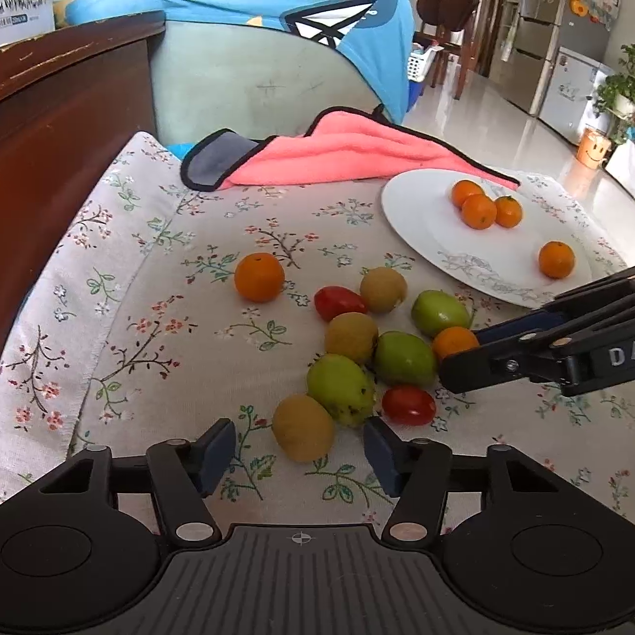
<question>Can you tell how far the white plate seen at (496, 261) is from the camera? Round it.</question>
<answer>26 cm</answer>
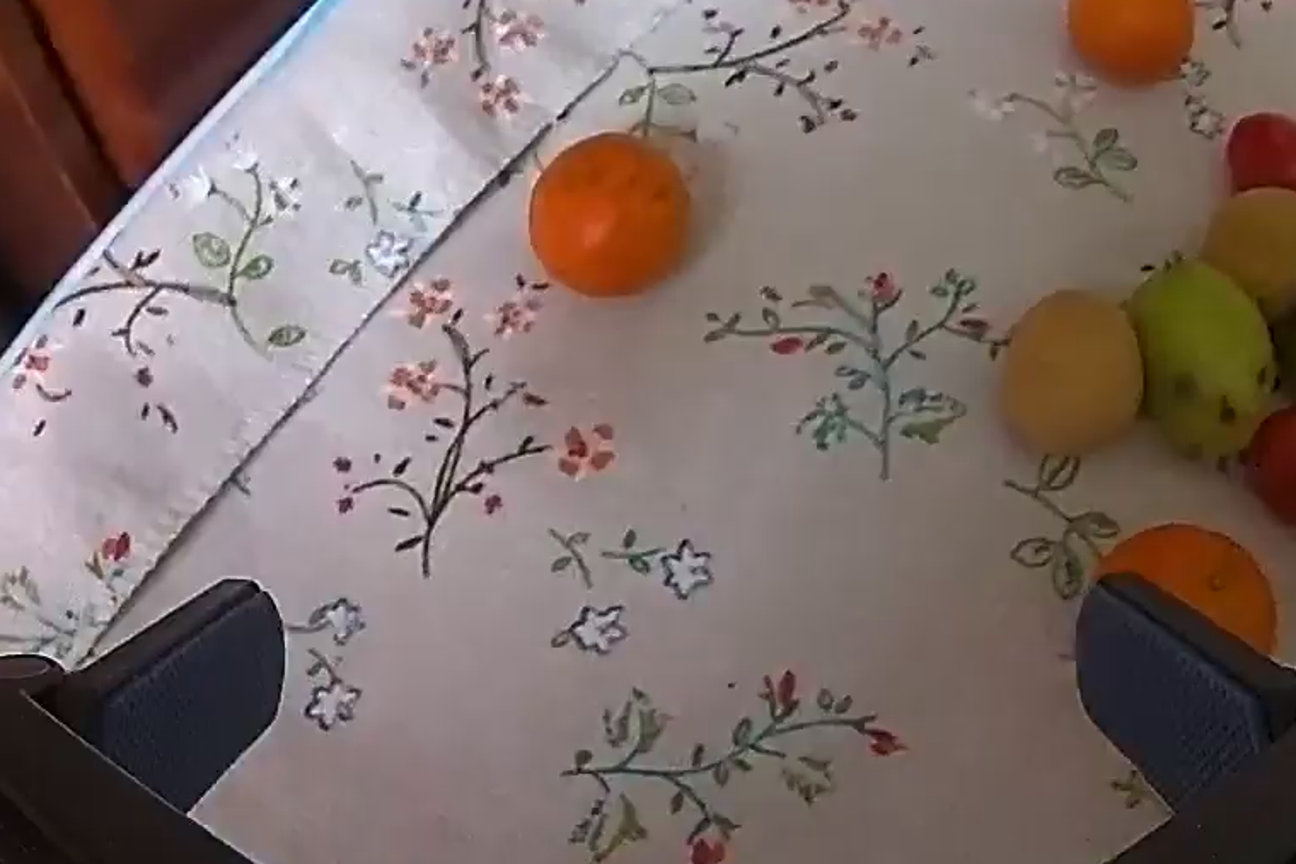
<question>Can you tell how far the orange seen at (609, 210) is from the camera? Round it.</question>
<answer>23 cm</answer>
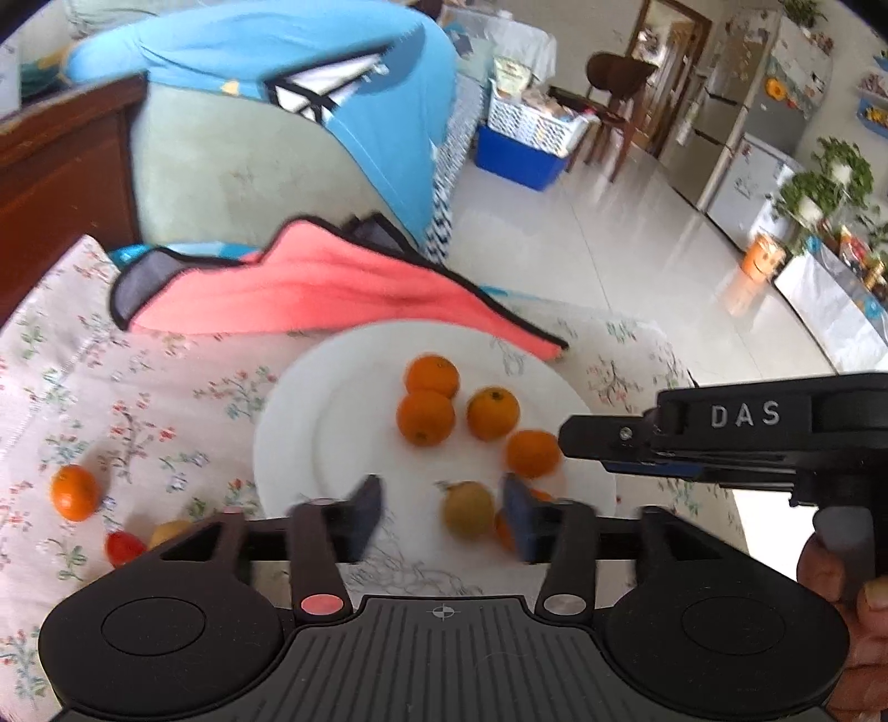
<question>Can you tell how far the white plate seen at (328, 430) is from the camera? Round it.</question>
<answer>22 cm</answer>
